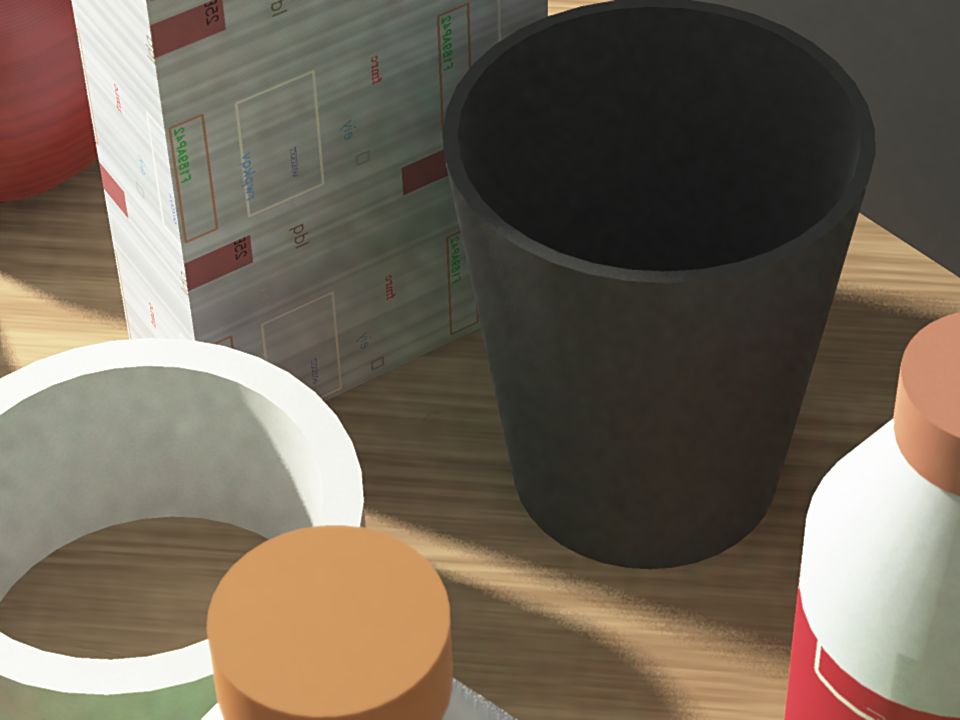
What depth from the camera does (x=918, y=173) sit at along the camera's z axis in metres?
0.601

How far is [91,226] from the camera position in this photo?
2.061 ft

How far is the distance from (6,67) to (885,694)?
26.6cm

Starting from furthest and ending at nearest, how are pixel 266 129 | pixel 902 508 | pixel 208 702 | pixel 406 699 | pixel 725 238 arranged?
1. pixel 725 238
2. pixel 266 129
3. pixel 208 702
4. pixel 902 508
5. pixel 406 699

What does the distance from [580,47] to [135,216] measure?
102 millimetres

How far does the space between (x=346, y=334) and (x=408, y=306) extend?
0.016 m

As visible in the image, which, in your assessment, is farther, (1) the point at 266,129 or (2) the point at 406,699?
(1) the point at 266,129

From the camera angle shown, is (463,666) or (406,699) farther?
(463,666)

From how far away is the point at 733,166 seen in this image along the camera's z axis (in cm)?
54.4

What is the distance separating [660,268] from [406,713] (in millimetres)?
270

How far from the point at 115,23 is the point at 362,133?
0.061 meters

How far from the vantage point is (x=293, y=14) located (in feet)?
1.657

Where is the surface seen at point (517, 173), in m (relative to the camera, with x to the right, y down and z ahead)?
(0.008, -0.039, 0.536)

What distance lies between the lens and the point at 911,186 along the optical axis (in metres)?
0.606

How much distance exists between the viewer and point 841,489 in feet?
1.407

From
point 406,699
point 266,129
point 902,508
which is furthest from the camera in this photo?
point 266,129

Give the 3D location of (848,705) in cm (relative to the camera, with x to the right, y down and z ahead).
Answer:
(6.3, 5.9, 43.6)

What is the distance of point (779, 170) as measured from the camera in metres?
0.536

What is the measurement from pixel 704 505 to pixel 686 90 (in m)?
0.087

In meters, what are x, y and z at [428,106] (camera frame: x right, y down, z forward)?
(-0.011, -0.054, 0.543)

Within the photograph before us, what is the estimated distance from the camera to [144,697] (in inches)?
18.55

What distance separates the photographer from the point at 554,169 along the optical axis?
1.784 ft

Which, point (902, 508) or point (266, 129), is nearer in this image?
point (902, 508)
